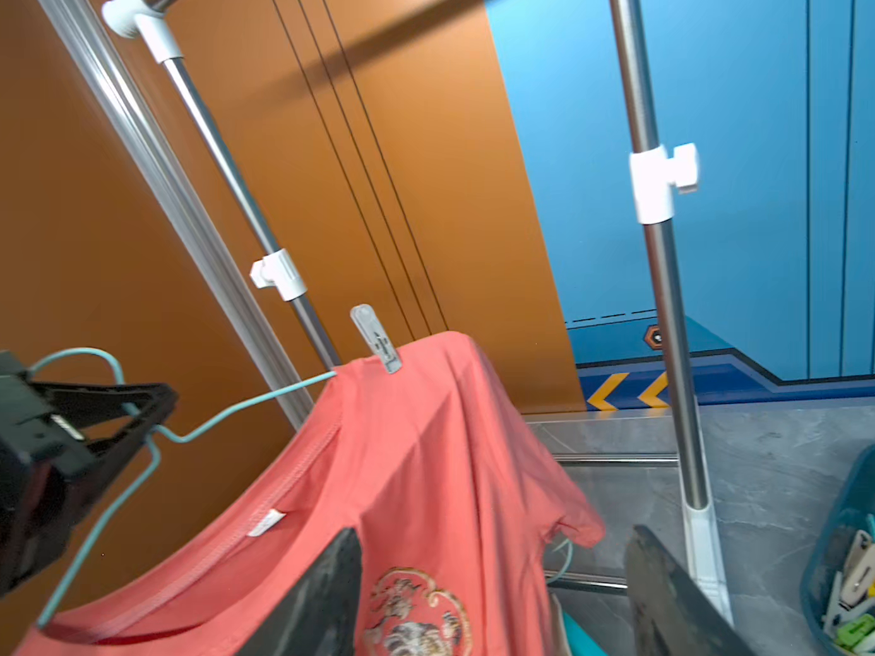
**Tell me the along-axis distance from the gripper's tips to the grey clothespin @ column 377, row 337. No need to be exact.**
226 mm.

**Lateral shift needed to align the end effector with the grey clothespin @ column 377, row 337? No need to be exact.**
Left: 93 mm.

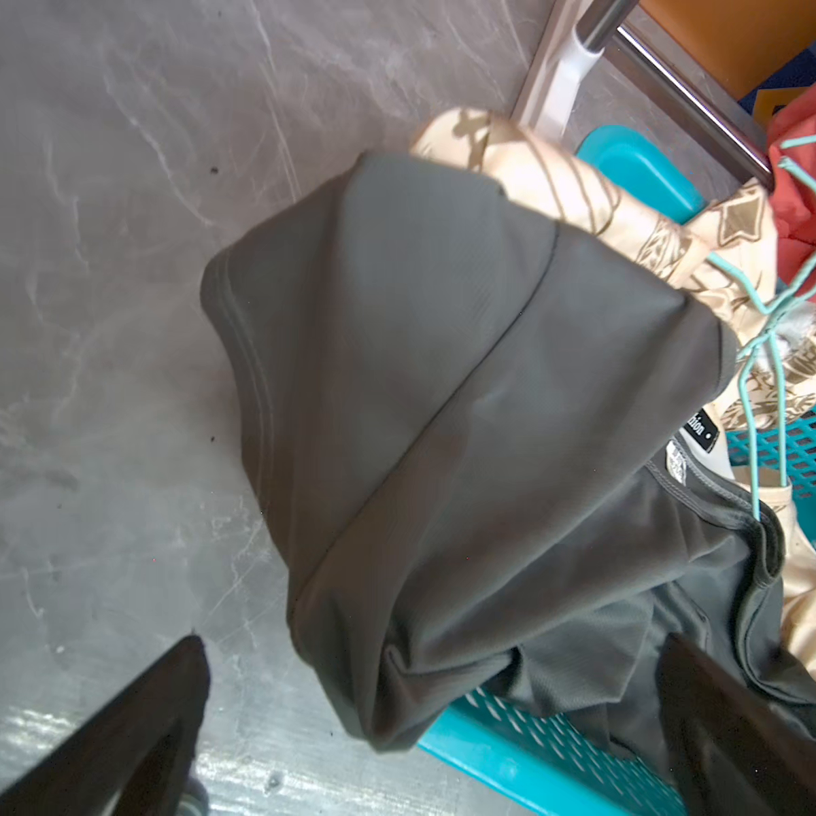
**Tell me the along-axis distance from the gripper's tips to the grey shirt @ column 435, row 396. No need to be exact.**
56 mm.

